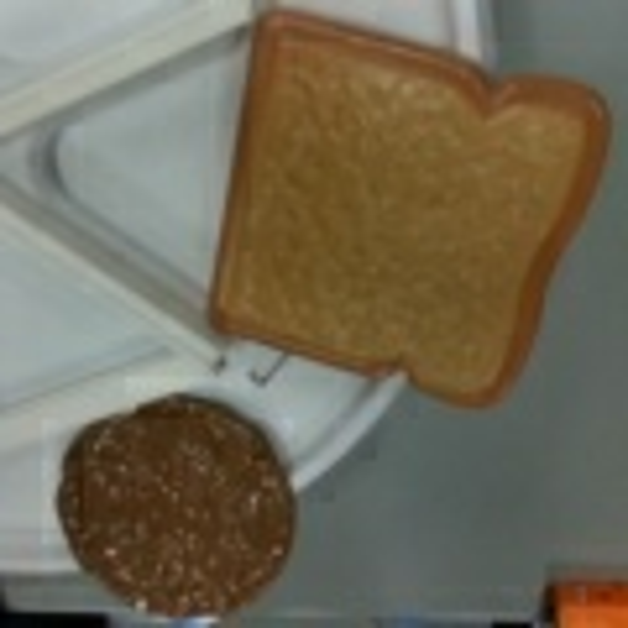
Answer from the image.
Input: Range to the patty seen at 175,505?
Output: 9.4 inches
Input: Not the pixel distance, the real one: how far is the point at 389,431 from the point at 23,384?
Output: 6.1 inches
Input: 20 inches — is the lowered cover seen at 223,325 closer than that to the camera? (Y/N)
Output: No lowered cover in view
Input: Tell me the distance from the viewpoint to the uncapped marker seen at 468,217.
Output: Not in frame
